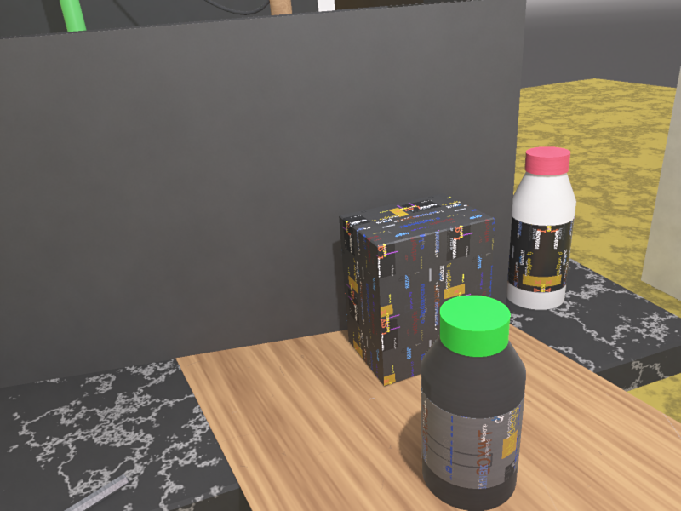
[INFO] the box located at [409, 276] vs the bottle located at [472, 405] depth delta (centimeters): 9
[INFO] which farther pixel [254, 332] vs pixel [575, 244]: pixel [575, 244]
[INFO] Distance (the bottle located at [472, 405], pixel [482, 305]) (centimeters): 4
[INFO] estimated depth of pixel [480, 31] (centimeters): 33
